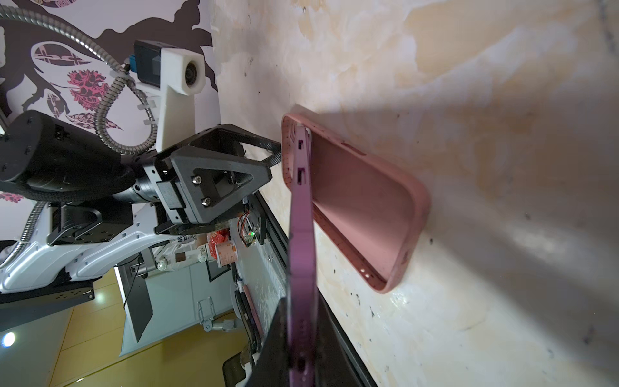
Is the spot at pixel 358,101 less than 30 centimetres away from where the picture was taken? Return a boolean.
True
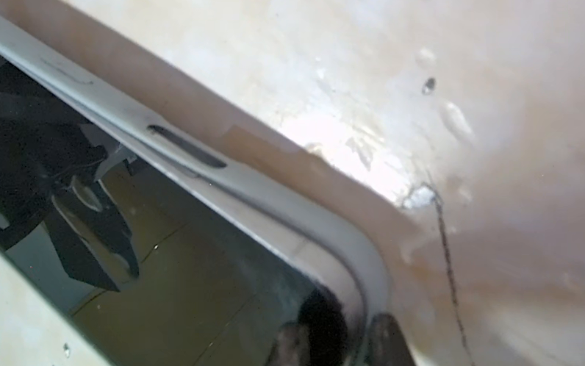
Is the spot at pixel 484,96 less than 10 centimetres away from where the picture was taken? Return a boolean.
True
